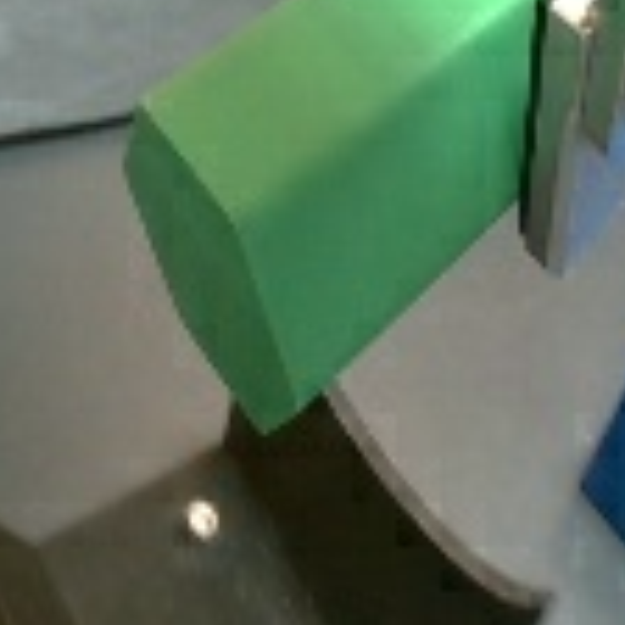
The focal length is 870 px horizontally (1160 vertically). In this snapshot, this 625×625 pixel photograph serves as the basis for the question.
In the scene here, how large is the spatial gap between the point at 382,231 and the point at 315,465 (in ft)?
0.539

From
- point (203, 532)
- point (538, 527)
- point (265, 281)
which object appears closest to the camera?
point (265, 281)

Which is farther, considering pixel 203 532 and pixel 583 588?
pixel 583 588

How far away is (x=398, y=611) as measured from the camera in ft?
0.858

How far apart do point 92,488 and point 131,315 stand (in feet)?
0.221

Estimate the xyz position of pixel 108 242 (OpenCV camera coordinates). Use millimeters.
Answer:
(-83, -22, 375)

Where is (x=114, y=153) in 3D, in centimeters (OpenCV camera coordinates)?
(-8.9, -5.5, 41.0)

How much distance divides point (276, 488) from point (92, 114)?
0.181m

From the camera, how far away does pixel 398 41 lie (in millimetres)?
119

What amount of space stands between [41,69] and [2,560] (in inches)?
8.00

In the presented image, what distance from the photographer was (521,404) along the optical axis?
386mm

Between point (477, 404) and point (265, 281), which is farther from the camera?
point (477, 404)

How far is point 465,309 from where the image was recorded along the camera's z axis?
41.6 cm

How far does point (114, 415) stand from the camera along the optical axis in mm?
321

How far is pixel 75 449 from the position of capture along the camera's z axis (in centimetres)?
30.9

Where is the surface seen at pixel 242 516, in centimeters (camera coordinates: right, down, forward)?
(-2.3, 5.1, 30.1)

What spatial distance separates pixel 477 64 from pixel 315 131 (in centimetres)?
2.6

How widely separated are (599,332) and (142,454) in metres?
0.241

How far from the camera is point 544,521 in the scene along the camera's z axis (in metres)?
0.346

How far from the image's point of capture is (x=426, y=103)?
11.7 centimetres

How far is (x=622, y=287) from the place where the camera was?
1.534 ft

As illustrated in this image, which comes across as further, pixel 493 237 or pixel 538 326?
pixel 493 237

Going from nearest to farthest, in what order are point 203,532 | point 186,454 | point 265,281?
point 265,281 → point 203,532 → point 186,454
